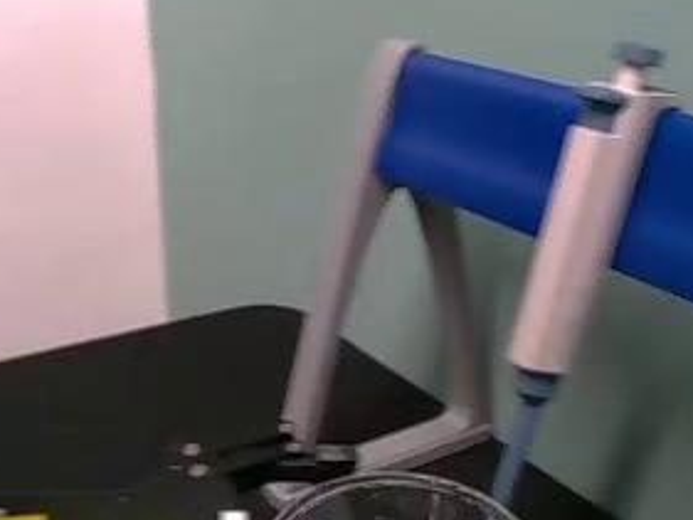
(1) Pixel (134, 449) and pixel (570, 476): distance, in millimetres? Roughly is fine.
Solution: 282 millimeters
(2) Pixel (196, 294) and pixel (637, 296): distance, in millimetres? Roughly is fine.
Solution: 617 millimeters
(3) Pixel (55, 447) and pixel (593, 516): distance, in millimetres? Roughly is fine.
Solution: 344 millimeters
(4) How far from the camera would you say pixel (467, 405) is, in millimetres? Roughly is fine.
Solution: 658 millimeters
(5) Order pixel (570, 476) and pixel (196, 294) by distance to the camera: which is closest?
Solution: Pixel (570, 476)
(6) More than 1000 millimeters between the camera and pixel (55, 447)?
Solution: No
